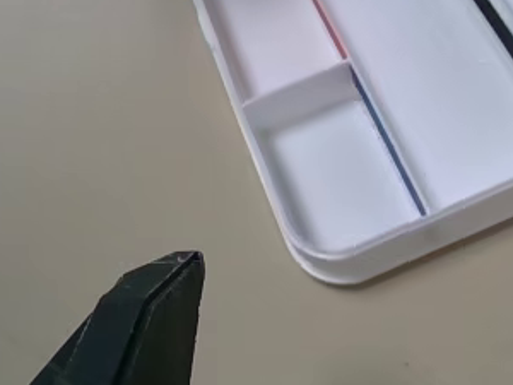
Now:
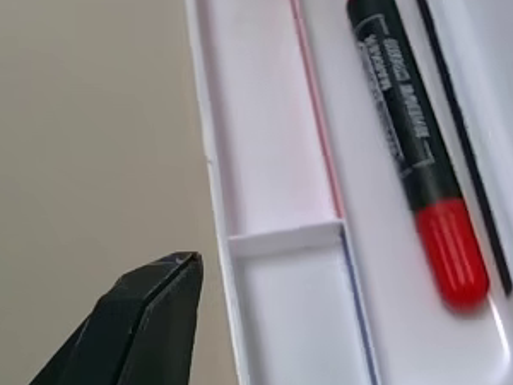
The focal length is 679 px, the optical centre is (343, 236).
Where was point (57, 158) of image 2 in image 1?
[77, 90]
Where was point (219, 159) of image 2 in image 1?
[222, 47]
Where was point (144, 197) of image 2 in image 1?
[161, 99]
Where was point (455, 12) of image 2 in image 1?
out of view
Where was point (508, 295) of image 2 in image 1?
out of view
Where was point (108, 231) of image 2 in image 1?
[134, 136]
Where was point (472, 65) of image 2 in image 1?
out of view
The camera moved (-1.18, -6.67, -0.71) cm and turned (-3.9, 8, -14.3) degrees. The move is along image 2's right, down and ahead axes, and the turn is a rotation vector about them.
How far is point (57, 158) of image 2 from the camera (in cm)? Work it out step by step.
Same point in image 1: (77, 90)
Lens distortion: small
With the camera's turn undone = (77, 90) rotated by (3.9, -8, 14.3) degrees = (10, -49)
Parallax in y = -49 − 158 = -207 px
Pixels from centre = -49 − 236 = -285 px
Depth = (focal length × move down − pixels from centre × move ahead) / parallax = (679 × (-6.67) − (-285) × (-0.71)) / (-207) = (-4528.93 − 202.35) / (-207) = -4731.28 / (-207) = 22.9 cm
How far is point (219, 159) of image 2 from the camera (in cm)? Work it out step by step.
Same point in image 1: (222, 47)
Lens distortion: small
With the camera's turn undone = (222, 47) rotated by (3.9, -8, 14.3) degrees = (178, -48)
Parallax in y = -48 − 159 = -207 px
Pixels from centre = -48 − 236 = -284 px
Depth = (focal length × move down − pixels from centre × move ahead) / parallax = (679 × (-6.67) − (-284) × (-0.71)) / (-207) = (-4528.93 − 201.64) / (-207) = -4730.57 / (-207) = 22.9 cm
